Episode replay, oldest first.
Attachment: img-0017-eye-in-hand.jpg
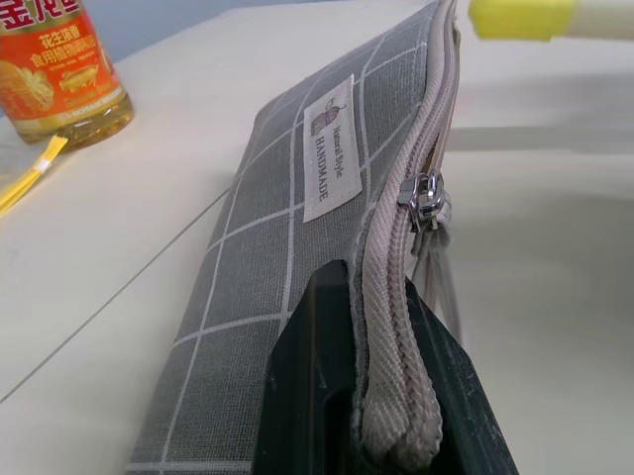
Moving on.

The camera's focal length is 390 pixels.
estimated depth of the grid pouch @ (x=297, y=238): 0.125 m
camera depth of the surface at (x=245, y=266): 0.135 m
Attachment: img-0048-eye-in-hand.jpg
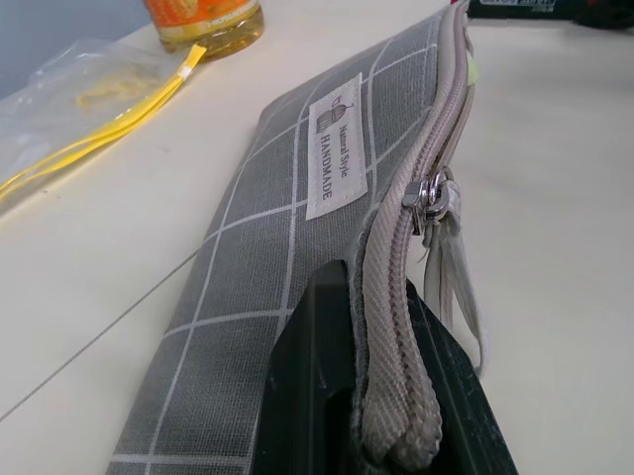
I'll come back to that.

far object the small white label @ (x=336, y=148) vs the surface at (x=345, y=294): the small white label @ (x=336, y=148)
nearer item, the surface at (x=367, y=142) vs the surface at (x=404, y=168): the surface at (x=404, y=168)
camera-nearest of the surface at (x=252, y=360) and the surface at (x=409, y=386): the surface at (x=409, y=386)
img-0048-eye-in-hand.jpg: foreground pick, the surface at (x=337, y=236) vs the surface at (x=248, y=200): the surface at (x=337, y=236)
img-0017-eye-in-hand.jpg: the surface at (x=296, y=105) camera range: 0.179 m
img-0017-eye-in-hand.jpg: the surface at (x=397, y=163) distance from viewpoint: 0.096 m
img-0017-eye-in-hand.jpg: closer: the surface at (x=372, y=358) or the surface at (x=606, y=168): the surface at (x=372, y=358)
